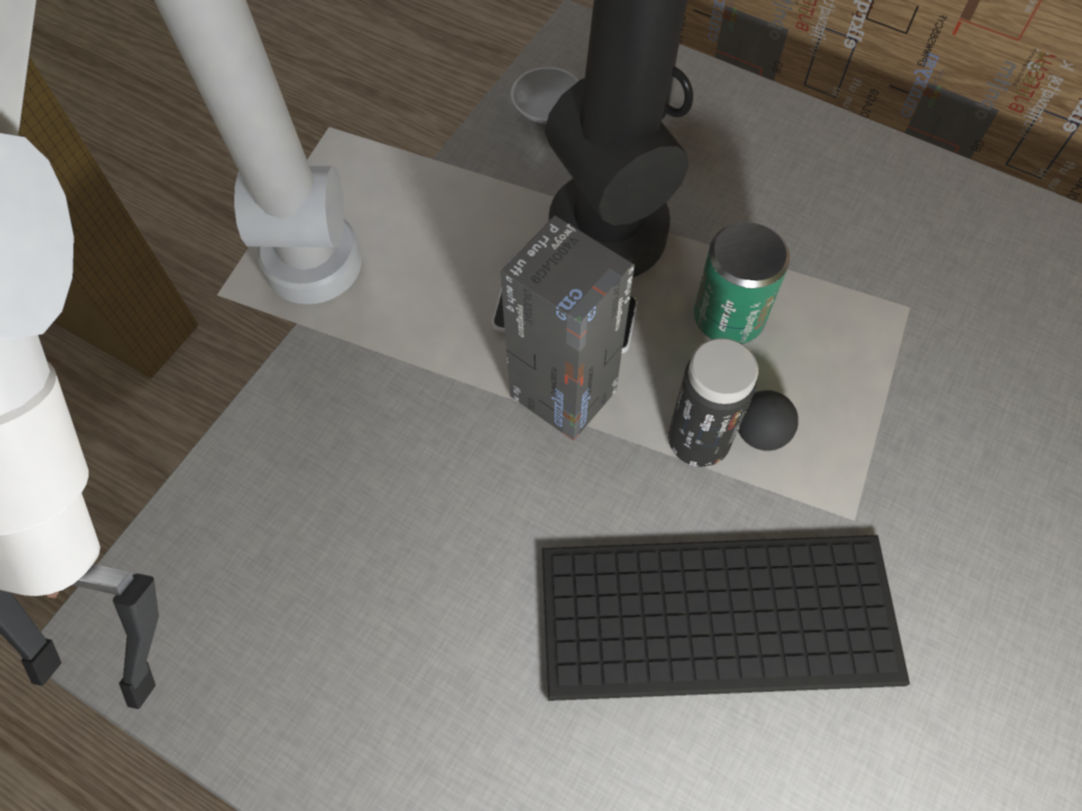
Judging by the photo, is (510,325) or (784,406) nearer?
(510,325)

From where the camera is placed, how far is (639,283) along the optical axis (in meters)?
0.966

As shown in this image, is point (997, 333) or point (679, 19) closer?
point (679, 19)

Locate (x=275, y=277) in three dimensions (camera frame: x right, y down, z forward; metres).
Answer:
(-0.267, -0.129, 0.930)

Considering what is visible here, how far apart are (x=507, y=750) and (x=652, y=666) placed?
0.137 meters

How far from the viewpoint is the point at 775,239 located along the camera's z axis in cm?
85.5

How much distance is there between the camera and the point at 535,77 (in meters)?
1.080

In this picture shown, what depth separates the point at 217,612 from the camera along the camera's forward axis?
2.662ft

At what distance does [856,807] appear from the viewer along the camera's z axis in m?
0.737

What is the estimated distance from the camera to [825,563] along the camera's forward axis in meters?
0.812

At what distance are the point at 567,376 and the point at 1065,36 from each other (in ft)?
2.517

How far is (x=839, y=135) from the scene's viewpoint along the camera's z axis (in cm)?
105.7

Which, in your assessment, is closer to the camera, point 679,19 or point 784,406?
point 679,19

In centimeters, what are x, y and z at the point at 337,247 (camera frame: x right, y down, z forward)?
(-20.8, -16.2, 94.6)

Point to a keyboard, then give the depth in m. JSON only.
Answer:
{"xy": [719, 618], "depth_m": 0.789}

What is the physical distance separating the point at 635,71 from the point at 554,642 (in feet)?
1.567

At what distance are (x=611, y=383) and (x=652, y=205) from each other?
176 millimetres

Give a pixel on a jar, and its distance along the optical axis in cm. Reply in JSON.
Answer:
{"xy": [712, 401], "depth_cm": 75.5}

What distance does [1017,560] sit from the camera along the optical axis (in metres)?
0.828
